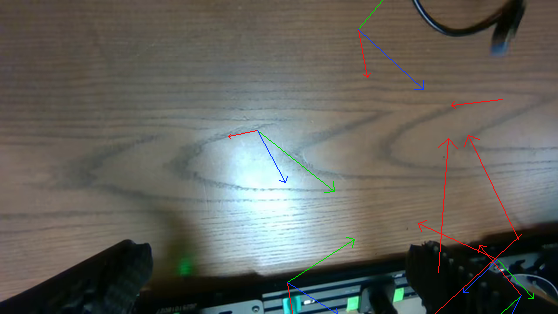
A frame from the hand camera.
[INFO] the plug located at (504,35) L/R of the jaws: right
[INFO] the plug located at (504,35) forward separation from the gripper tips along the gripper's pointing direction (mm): 219
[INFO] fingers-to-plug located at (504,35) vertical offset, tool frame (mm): up by 59
